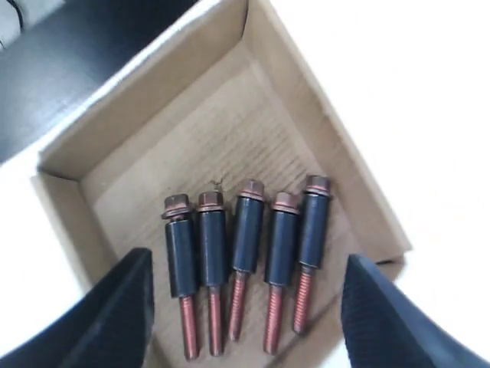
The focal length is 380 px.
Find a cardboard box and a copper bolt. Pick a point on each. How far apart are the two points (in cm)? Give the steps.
Cardboard box: pixel (222, 105), depth ≈ 23.2 cm
Copper bolt: pixel (240, 276), depth ≈ 21.2 cm
Difference across the image ≈ 10.0 cm
Depth difference = 23.2 − 21.2 = 2.0 cm
Distance = √(difference across the image² + depth difference²) = √(10.0² + 2.0²) = 10.2 cm
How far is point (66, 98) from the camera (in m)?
0.23
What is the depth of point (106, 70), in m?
0.23
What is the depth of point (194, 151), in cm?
22.8
